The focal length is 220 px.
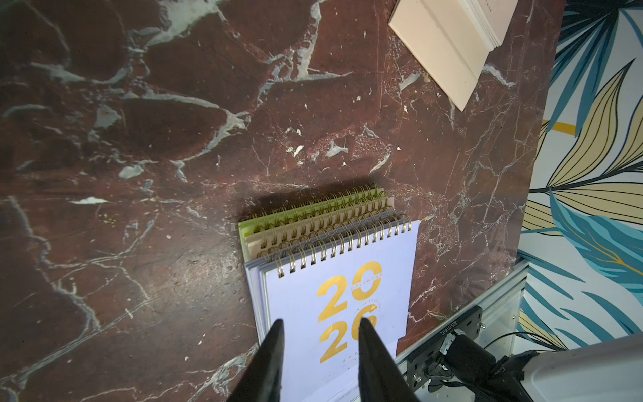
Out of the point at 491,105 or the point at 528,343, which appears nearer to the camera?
the point at 491,105

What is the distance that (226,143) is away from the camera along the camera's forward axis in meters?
0.170

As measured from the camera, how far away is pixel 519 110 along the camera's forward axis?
0.369 meters

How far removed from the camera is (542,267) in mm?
524

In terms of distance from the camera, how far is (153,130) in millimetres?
148

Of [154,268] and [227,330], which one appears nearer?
[154,268]

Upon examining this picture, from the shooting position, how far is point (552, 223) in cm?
49.4

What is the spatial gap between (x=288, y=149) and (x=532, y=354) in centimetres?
39.7

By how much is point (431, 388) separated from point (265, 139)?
51.2 cm

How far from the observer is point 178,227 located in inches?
6.56

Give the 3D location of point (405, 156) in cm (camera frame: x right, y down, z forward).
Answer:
(10.0, -4.8, 26.5)

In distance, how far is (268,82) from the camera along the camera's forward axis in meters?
0.175

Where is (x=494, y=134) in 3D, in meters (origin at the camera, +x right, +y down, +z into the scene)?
(0.269, -0.095, 0.348)

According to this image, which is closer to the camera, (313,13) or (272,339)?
(272,339)

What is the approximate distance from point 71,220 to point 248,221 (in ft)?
0.346

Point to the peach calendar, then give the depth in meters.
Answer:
[438,52], 0.250 meters

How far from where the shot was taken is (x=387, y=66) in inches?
8.89

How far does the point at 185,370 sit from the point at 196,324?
0.041 meters
